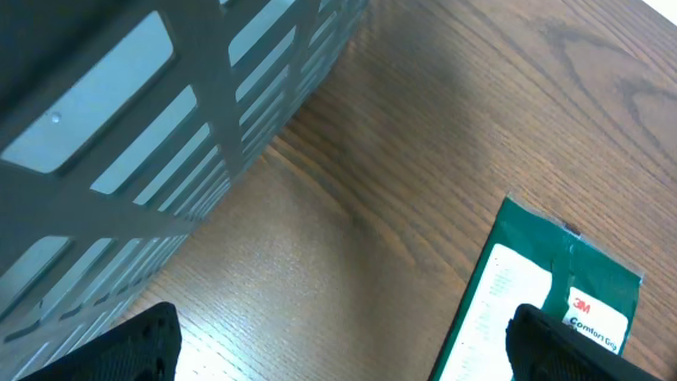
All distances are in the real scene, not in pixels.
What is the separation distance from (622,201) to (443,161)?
0.554 feet

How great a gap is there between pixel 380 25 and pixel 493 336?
0.26m

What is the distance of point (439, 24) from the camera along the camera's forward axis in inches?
13.20

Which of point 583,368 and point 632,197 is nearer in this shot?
point 583,368

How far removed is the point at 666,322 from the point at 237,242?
35.9cm

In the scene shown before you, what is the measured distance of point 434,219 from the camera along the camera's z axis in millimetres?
303

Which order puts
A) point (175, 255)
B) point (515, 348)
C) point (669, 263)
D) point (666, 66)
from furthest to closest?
point (666, 66) > point (669, 263) > point (175, 255) > point (515, 348)

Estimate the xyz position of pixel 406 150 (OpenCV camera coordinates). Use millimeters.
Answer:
(54, -32, 309)

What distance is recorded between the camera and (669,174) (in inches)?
13.65

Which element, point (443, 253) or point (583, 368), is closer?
point (583, 368)

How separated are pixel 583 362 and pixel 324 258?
224mm

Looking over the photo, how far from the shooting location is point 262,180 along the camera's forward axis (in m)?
0.29

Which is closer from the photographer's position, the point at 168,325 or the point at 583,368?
the point at 583,368

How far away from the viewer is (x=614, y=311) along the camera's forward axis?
1.008ft

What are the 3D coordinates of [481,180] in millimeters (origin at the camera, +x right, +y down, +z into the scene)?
(117, -8, 316)

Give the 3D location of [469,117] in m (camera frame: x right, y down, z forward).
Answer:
(0.110, -0.062, 0.324)

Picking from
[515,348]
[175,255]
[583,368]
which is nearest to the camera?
[583,368]

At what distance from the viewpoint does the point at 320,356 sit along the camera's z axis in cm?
27.2

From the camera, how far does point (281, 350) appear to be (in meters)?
0.27

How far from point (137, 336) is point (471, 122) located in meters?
0.30

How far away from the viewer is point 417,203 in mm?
303

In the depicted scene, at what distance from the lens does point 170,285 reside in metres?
0.27

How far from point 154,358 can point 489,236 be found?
27.4 centimetres
